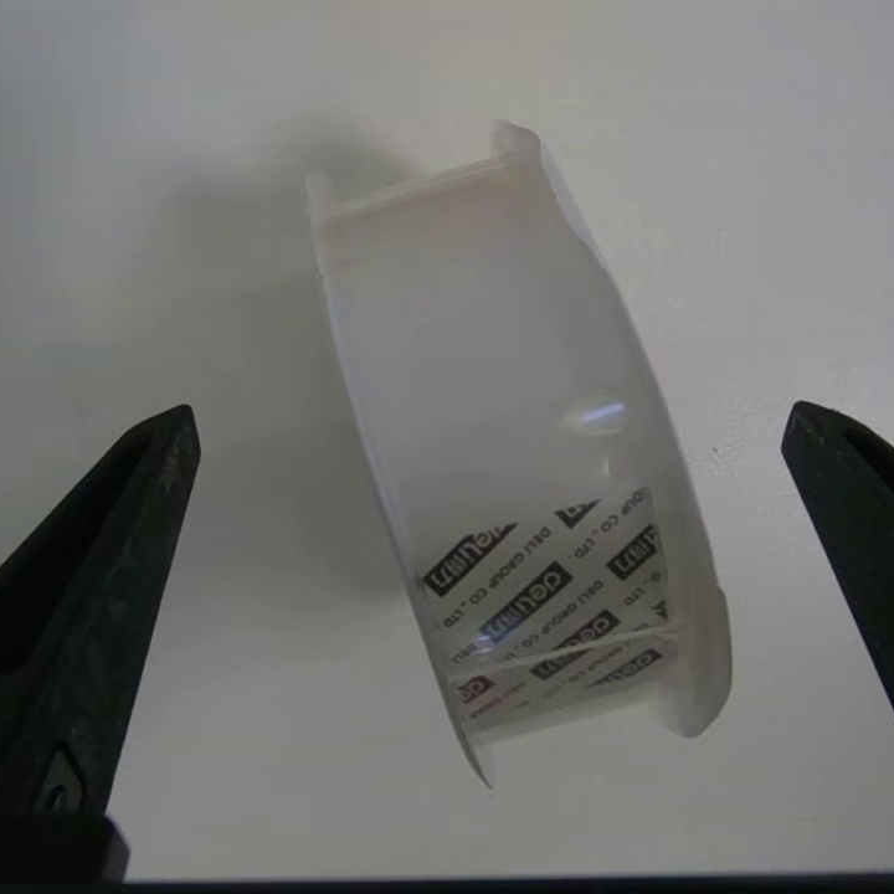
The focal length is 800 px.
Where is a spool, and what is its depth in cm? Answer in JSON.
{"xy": [518, 460], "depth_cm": 9.9}
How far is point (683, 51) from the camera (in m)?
0.19
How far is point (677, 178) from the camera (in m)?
0.19
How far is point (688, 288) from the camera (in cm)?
19.5
